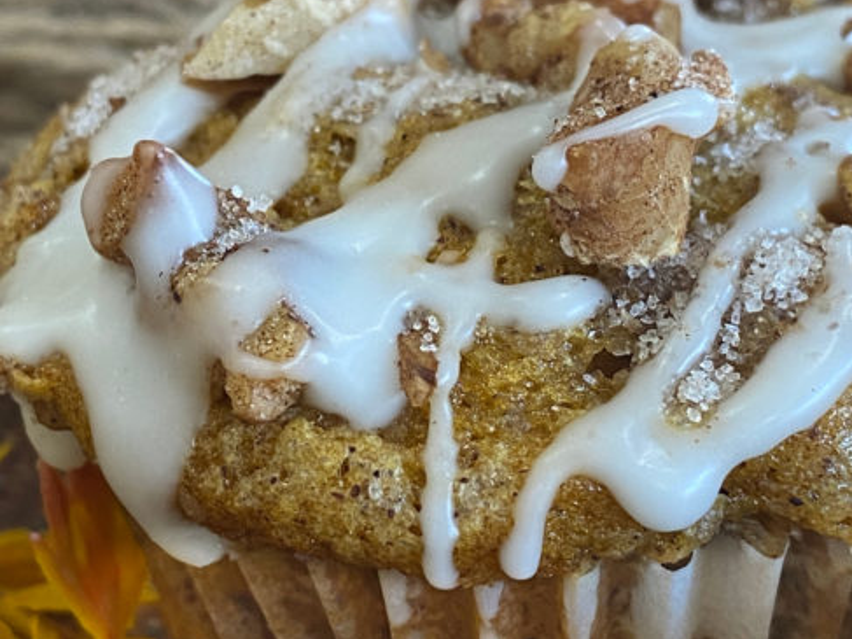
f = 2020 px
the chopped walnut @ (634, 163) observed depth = 137mm.
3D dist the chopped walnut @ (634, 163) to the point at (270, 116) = 29mm.
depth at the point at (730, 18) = 157mm.
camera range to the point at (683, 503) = 138mm.
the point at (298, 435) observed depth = 141mm.
